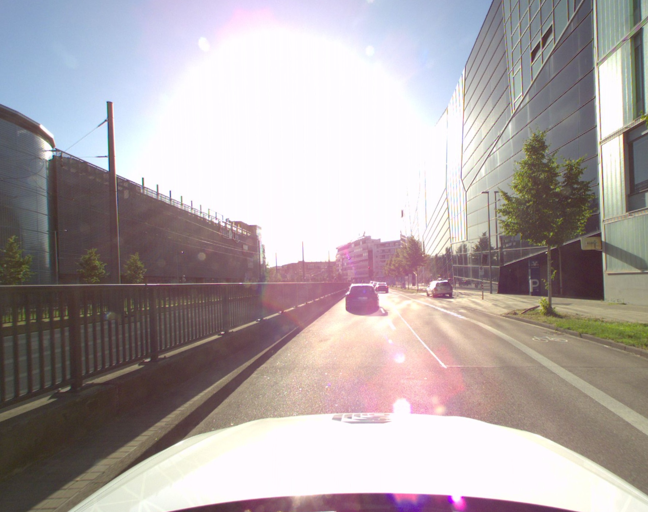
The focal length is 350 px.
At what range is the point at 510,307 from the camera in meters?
15.6

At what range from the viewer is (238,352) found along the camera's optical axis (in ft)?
22.7

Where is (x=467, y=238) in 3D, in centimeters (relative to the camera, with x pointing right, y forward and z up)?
(1559, 3686, 184)

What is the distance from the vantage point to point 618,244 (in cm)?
1440

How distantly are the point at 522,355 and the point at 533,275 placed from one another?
19456 mm

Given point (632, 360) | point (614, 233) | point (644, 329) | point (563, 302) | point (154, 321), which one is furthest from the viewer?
point (563, 302)

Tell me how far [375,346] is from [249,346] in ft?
9.14

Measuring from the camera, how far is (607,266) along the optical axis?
15004 mm

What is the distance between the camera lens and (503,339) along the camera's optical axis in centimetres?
831

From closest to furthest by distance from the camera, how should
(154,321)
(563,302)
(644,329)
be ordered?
(154,321), (644,329), (563,302)

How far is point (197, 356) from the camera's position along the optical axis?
5.56 metres

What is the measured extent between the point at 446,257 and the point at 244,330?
6171 centimetres

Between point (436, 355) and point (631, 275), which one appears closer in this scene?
point (436, 355)

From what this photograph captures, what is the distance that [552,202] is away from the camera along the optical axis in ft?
38.6

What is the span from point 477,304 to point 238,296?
1576 cm

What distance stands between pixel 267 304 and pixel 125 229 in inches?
2869

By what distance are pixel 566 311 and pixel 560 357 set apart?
820cm

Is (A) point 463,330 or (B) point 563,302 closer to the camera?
(A) point 463,330

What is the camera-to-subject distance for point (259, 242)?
6779 centimetres

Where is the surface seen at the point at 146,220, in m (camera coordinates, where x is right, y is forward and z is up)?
(-37.26, 80.04, 7.22)

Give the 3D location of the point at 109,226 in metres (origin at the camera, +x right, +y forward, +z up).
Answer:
(-9.43, 16.83, 1.25)

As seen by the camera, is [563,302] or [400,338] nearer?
[400,338]

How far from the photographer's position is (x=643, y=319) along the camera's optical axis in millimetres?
9423
